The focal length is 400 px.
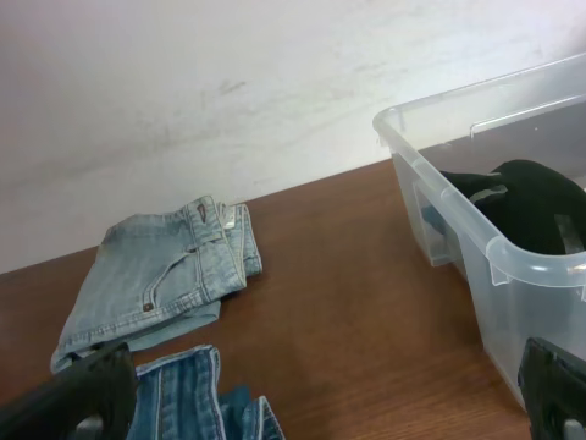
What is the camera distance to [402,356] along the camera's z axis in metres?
0.30

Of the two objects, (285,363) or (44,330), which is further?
(44,330)

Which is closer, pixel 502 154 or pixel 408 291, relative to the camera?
pixel 408 291

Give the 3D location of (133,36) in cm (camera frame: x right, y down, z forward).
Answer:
(-20.7, -24.1, 53.8)

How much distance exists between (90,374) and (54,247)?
2.233 ft

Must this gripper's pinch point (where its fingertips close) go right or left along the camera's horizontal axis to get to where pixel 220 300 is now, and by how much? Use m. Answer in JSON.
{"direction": "left", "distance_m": 0.081}

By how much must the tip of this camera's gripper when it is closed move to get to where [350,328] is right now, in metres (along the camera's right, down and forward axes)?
(0.042, 0.060, 0.245)

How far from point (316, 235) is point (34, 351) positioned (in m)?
0.34

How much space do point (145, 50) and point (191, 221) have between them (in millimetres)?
236

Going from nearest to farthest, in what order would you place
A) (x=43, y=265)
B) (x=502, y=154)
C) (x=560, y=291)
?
(x=560, y=291)
(x=502, y=154)
(x=43, y=265)

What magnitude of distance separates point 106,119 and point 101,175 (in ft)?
0.28

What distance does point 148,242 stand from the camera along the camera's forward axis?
53.2 centimetres

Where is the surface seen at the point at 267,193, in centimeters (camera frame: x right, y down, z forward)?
(-3.9, -4.2, 64.4)

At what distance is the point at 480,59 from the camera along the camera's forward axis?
22.16 inches

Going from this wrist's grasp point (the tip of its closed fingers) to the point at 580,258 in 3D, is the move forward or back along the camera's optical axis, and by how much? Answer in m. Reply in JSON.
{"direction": "forward", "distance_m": 0.053}

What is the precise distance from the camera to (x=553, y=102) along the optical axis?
377 mm

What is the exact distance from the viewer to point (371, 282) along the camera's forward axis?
383 millimetres

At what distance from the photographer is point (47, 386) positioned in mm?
75

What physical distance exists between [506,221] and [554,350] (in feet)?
0.83

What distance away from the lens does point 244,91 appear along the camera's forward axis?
573 mm

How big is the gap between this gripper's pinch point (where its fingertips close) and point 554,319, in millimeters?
141

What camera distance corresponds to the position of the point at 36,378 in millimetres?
417

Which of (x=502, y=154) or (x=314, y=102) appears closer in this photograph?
(x=502, y=154)

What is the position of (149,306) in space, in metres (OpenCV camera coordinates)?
(-0.137, 0.083, 0.394)

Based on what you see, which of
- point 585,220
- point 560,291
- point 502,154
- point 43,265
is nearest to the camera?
point 560,291

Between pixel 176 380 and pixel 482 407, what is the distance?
0.20 metres

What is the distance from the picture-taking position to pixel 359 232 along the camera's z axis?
1.529 ft
